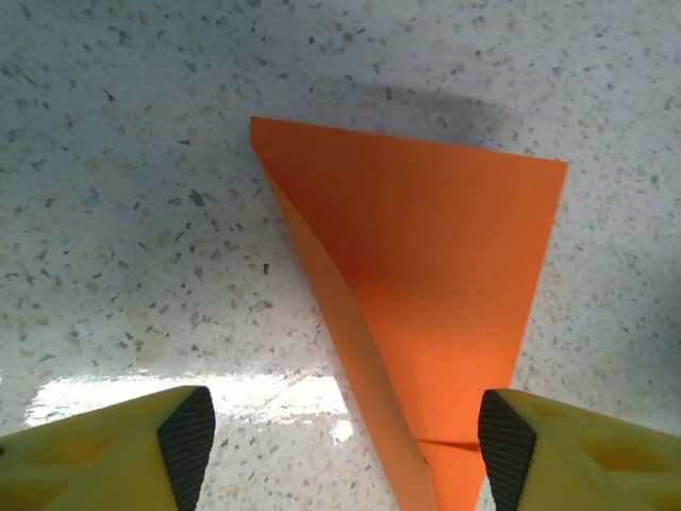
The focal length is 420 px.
**closer to camera: pixel (577, 64) or the paper plane seen at (426, 267)? Answer in a sentence.**
Out of pixel (577, 64) and the paper plane seen at (426, 267), closest to the camera is the paper plane seen at (426, 267).

**Camera-to-pixel (7, 148) range? A rough figure will do. Answer in a sentence.**
The estimated depth of pixel (7, 148) from the camera is 0.10 m.

**Find the distance between pixel (568, 376) and the camera. A rough figure will do. Answer in a sentence.**
Along the camera's viewing axis, pixel (568, 376) is 0.18 m out.

